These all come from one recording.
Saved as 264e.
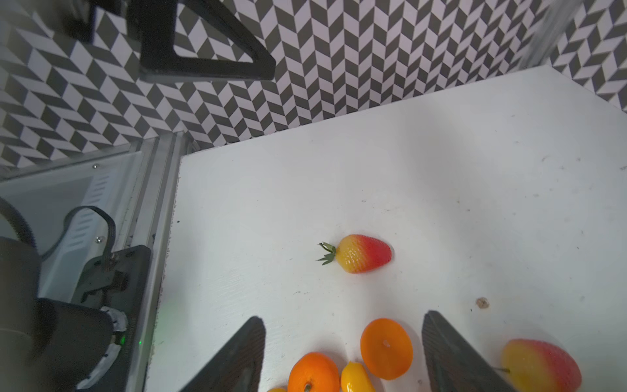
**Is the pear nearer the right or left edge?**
right

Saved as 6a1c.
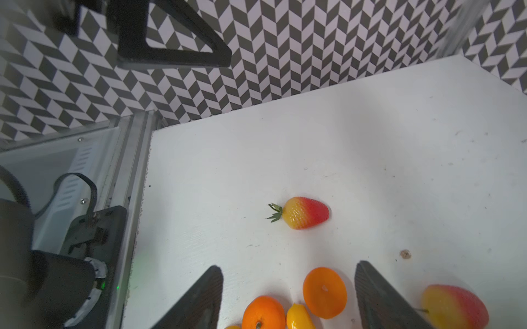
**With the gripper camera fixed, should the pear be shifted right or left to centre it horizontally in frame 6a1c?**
left

